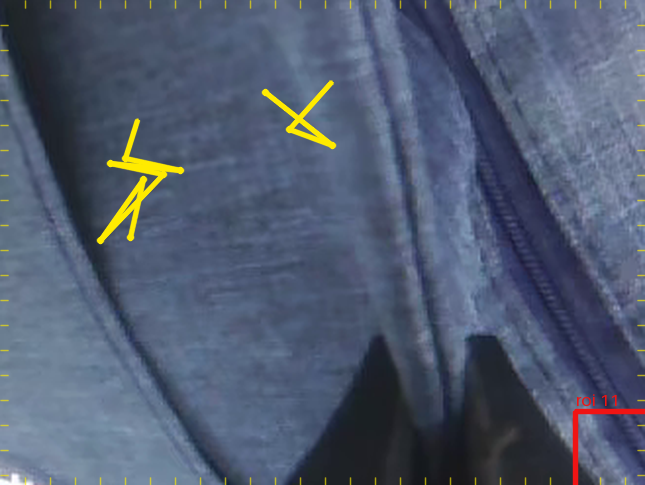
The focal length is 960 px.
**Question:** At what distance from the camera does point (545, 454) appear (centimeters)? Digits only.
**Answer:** 8.9

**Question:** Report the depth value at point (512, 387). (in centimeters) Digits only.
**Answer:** 10.1

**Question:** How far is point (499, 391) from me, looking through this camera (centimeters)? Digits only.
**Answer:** 10.1

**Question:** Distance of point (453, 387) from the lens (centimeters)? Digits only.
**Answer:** 10.2

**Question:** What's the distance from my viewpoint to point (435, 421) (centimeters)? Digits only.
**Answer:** 9.8

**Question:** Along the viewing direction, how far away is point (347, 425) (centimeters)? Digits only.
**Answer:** 9.6

